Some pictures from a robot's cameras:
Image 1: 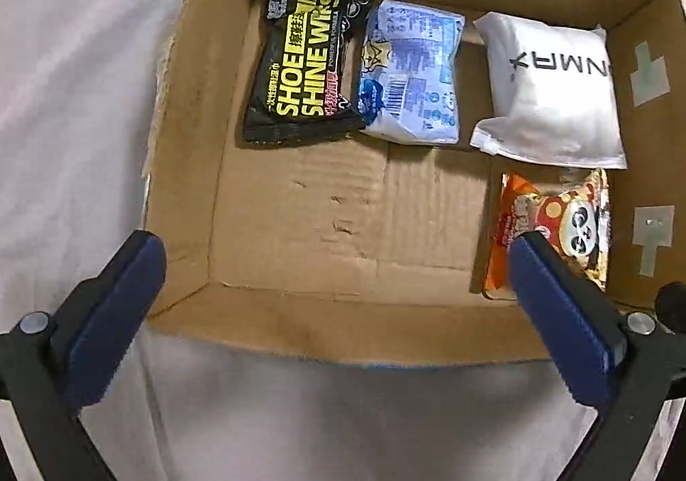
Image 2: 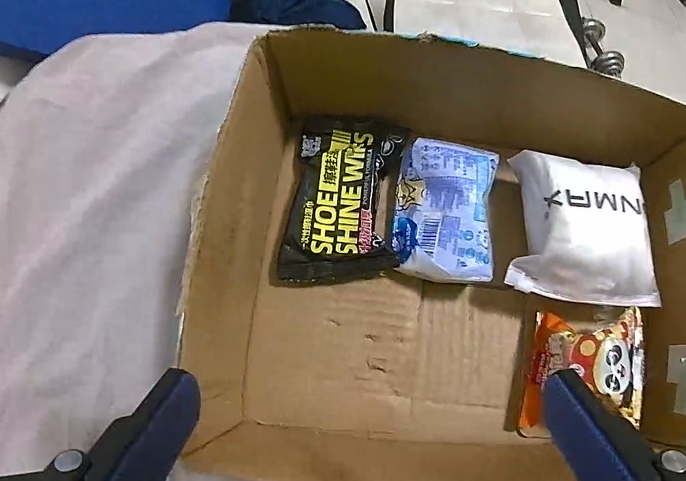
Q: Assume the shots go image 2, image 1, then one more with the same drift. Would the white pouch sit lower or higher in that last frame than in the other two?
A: higher
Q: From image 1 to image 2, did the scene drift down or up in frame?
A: down
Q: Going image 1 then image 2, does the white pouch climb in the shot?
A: no
